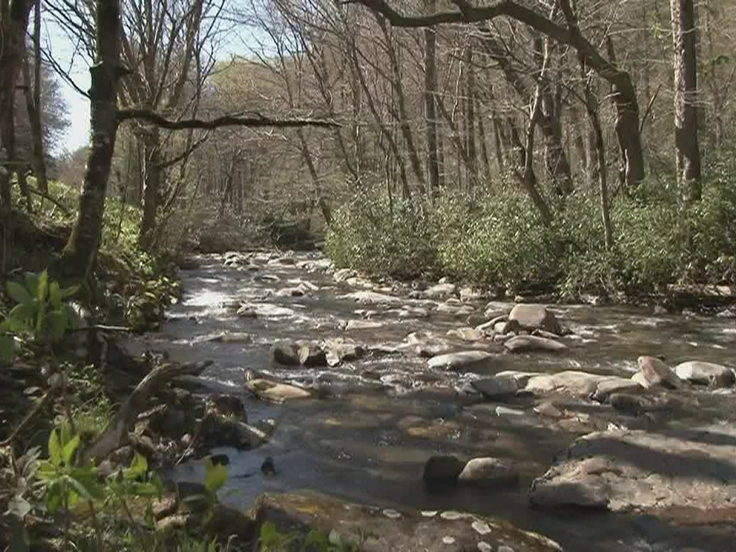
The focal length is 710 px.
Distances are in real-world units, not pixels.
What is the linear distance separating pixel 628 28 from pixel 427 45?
7373 mm

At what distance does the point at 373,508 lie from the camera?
413 cm

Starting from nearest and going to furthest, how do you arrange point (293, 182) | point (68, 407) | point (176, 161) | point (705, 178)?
1. point (68, 407)
2. point (176, 161)
3. point (705, 178)
4. point (293, 182)

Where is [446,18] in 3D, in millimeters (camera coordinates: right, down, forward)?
(1301, -4256, 11735)

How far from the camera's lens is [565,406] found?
265 inches

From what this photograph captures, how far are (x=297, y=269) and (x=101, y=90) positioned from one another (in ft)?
58.9

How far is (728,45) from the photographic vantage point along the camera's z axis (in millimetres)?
23921

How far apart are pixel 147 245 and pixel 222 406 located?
11007mm

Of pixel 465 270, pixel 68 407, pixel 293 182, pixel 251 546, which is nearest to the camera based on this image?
pixel 68 407

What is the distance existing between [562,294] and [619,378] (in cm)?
614

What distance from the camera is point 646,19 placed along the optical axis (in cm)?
2216

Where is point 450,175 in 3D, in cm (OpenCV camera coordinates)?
(348, -425, 3004)

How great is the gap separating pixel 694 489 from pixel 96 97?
601 cm

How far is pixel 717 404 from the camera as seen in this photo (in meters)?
6.71

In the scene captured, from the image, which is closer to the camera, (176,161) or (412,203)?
(176,161)

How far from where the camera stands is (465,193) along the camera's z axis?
1793 centimetres

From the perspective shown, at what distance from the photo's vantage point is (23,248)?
7.79 metres

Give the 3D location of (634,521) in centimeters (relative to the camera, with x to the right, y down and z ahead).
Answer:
(159, 147, 429)

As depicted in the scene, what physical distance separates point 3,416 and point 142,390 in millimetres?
2408

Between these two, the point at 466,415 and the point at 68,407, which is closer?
the point at 68,407

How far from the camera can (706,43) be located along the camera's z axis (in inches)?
1007

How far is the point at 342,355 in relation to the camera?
348 inches

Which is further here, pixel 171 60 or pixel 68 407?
pixel 171 60
